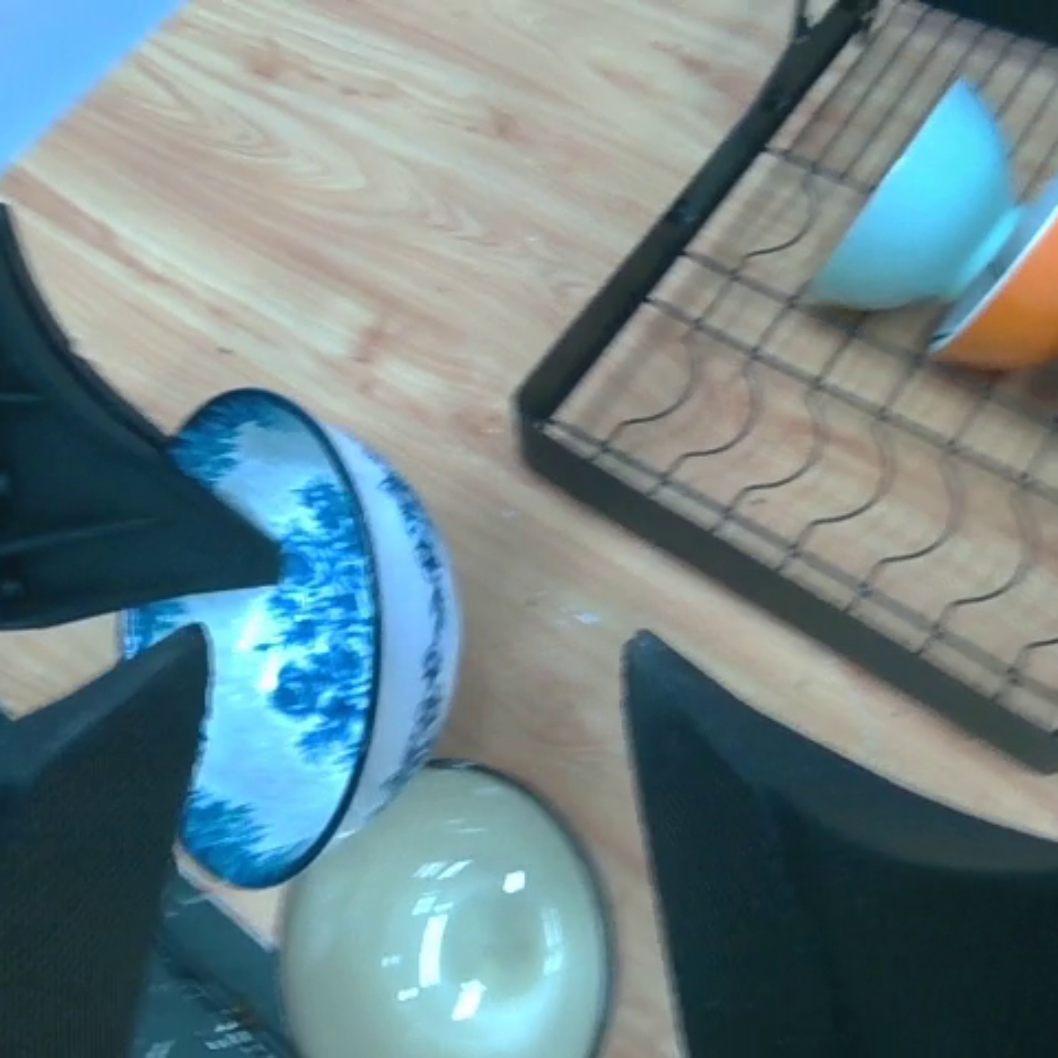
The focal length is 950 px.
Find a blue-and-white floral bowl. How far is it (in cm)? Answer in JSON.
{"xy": [333, 644], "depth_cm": 25.9}
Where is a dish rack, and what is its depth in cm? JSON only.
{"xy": [988, 549], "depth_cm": 45.9}
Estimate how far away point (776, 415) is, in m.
0.50
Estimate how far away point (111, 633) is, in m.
0.50
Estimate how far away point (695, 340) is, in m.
0.53
